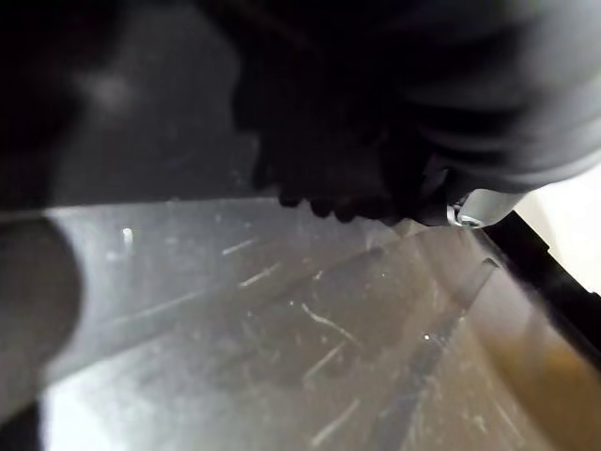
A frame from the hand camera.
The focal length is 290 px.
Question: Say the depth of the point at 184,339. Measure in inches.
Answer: approximately 2.5 in

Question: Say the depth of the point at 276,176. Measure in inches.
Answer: approximately 3.5 in

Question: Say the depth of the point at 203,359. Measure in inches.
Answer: approximately 2.5 in

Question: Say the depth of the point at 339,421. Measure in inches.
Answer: approximately 3.0 in

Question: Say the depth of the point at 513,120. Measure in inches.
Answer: approximately 2.6 in

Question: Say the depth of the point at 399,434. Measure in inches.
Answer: approximately 3.3 in

